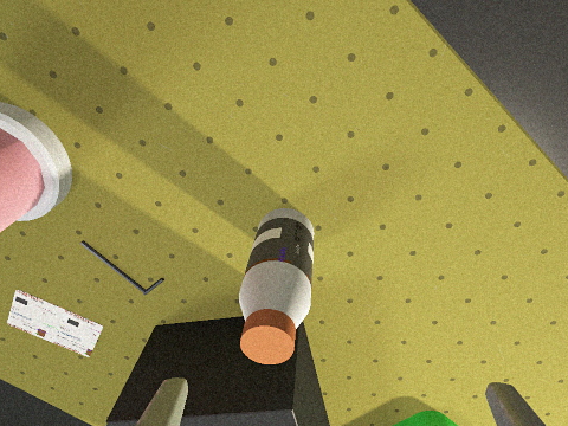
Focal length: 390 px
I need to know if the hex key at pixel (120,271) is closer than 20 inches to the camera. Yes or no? Yes.
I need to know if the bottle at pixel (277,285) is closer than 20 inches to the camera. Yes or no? Yes.
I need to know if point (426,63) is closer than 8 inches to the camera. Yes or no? No.
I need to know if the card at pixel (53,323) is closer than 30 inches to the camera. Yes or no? Yes.
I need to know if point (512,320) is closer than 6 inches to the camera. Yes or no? No.
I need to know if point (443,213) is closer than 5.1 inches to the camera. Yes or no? No.
